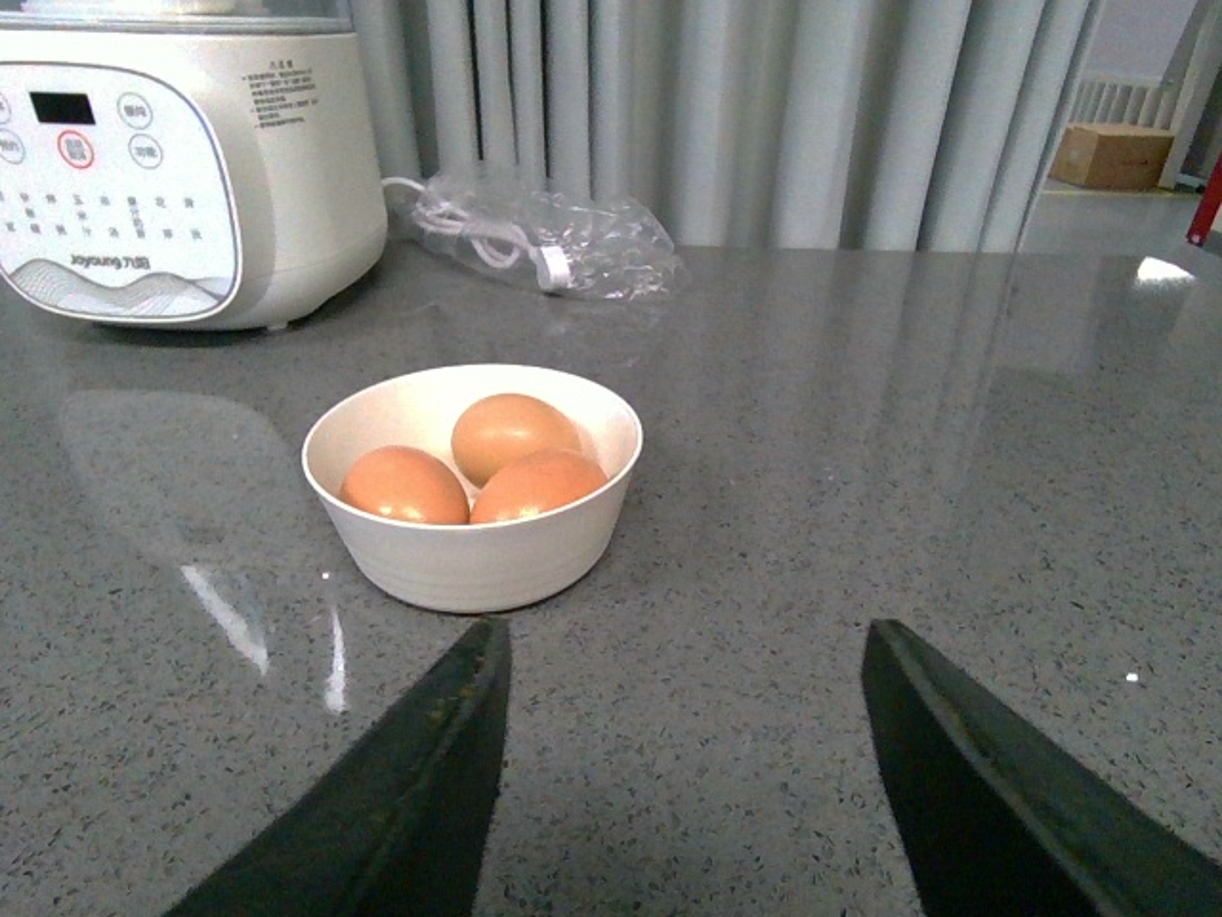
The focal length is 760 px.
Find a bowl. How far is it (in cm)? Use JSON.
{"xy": [499, 564], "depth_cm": 23.5}
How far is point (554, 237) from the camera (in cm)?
55.2
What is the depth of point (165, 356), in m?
0.444
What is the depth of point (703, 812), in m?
0.197
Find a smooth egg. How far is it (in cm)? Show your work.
Pixel: (396, 482)
Endpoints: (347, 474), (465, 493)
Span in pixels = √((465 - 347)² + (493 - 474)²) = 120 px
True span ≈ 4.1 cm
Distance = focal length · true span / span in pixels = 760 · 4.1 / 120 = 26.0 cm
